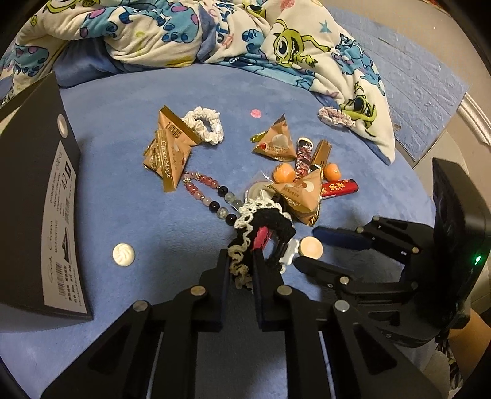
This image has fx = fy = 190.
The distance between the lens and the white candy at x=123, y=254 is 12.1 cm.
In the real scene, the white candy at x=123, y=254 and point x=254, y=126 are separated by 23.1 cm, point to point.
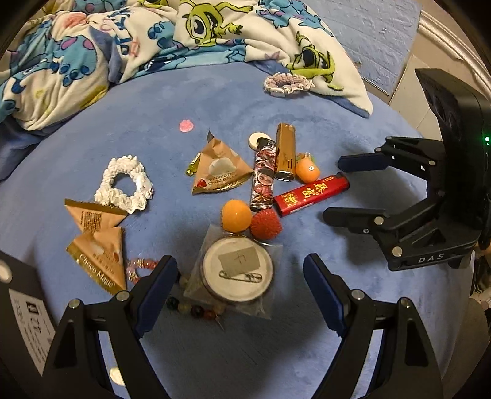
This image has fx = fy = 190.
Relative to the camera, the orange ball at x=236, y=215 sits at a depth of 13.6 cm.
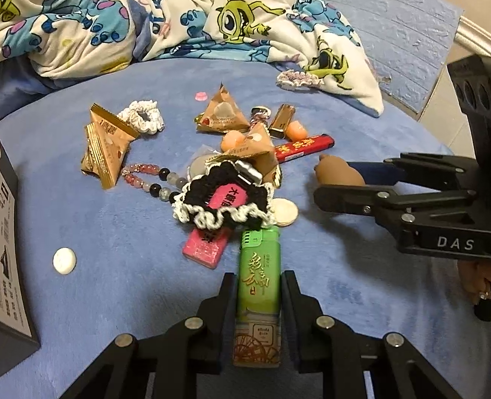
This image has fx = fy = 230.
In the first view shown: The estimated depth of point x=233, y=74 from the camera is 37.3 cm.
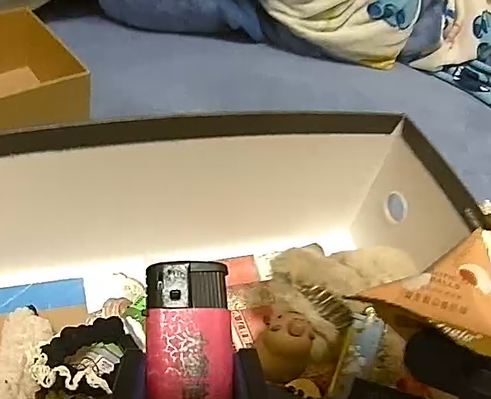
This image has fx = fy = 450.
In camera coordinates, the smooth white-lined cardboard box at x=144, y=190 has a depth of 25.7 cm.
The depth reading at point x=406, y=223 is 29.3 cm.
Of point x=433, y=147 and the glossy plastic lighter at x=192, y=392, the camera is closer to the glossy plastic lighter at x=192, y=392.
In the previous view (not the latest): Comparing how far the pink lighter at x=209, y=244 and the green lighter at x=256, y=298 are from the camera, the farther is the pink lighter.
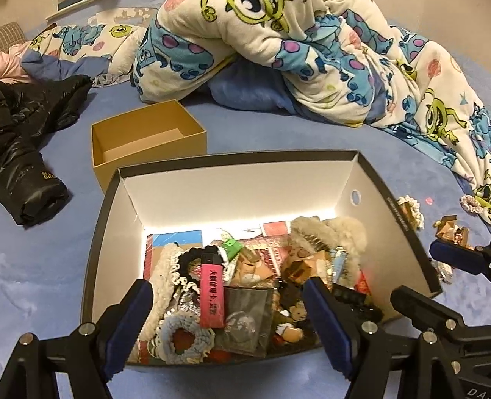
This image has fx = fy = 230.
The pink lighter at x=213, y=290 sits 21.2 cm from the camera.
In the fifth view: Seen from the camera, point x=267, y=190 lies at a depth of 30.0 cm.
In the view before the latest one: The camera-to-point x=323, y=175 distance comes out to 30.0 cm.
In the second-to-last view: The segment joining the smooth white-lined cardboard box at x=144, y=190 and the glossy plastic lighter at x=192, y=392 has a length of 17.1 cm.
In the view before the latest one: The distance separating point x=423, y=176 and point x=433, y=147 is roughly 2.0 cm.
